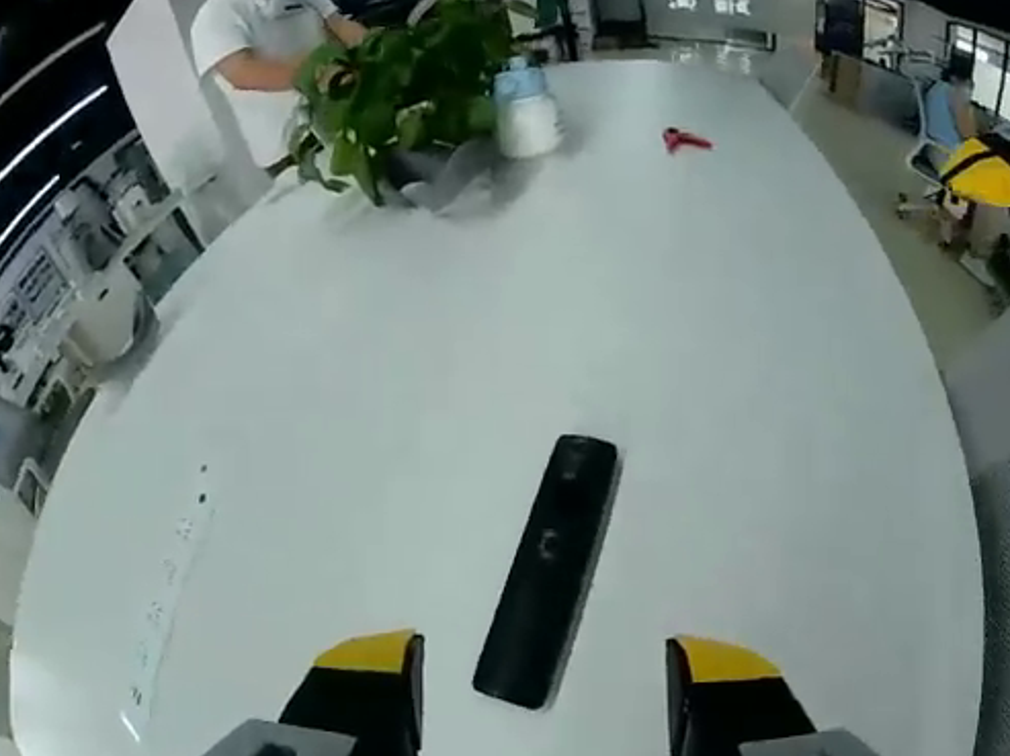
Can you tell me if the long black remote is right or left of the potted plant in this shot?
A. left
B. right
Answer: B.
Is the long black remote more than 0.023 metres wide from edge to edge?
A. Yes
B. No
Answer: A.
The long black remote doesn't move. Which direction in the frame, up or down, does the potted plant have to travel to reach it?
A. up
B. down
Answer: B.
